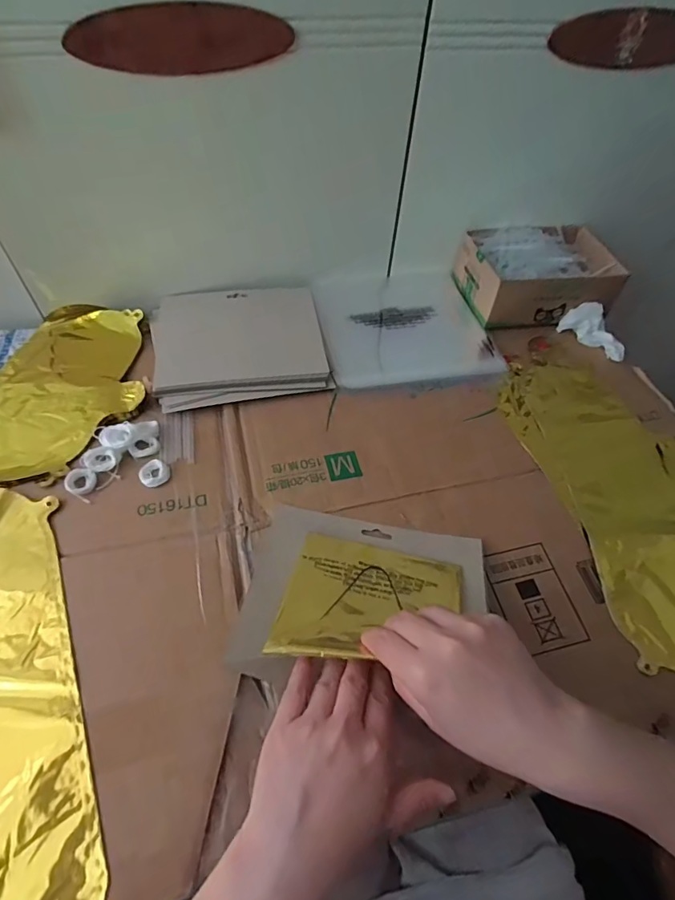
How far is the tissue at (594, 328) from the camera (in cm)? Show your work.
Opposite edges: (558, 322), (624, 357)
Physical span ≈ 9.6 cm
Span in pixels = √((624 - 558)² + (357 - 322)²) = 75 px
Focal length ≈ 470 px
Depth = focal length · physical span / span in pixels = 470 · 9.6 / 75 = 60.2 cm
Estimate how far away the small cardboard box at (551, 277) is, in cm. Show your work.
Opposite edges: (453, 282), (628, 271)
Physical span ≈ 23.9 cm
Span in pixels = √((628 - 453)² + (282 - 271)²) = 175 px
Depth = focal length · physical span / span in pixels = 470 · 23.9 / 175 = 64.2 cm
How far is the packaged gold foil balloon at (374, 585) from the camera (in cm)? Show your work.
Opposite edges: (242, 604), (487, 604)
Physical span ≈ 20.0 cm
Span in pixels = 487 - 242 = 245 px
Depth = focal length · physical span / span in pixels = 470 · 20.0 / 245 = 38.4 cm
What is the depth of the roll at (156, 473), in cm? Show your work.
Opposite edges: (138, 473), (171, 473)
Physical span ≈ 3.2 cm
Span in pixels = 171 - 138 = 33 px
Depth = focal length · physical span / span in pixels = 470 · 3.2 / 33 = 45.6 cm
